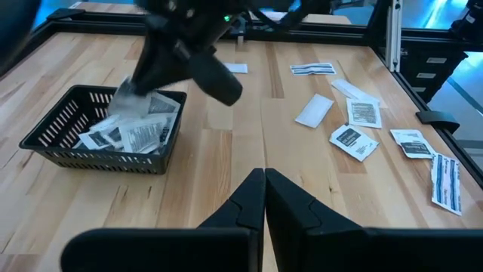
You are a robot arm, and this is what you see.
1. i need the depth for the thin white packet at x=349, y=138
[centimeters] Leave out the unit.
35.5
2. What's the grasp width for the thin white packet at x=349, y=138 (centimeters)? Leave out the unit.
5.7
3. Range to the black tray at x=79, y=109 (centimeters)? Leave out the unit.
32.8
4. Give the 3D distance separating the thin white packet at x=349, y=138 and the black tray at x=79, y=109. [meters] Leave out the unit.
0.380
